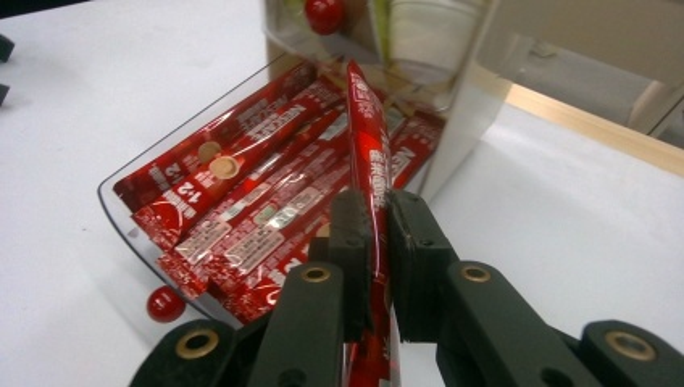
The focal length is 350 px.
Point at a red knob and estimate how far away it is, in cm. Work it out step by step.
Position in the image: (165, 305)
Endpoints: (151, 293), (176, 318)
Size in the image = √((176 − 151)² + (318 − 293)²) = 35 px
Actual size ≈ 1.6 cm
Distance = focal length × actual size / size in the image = 350 × 1.6 / 35 = 16.0 cm
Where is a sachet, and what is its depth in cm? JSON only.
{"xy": [367, 153], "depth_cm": 12.2}
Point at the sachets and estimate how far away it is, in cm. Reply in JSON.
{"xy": [244, 200], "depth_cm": 18.0}
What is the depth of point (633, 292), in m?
0.229
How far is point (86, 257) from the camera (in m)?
0.210
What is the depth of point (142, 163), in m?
0.179
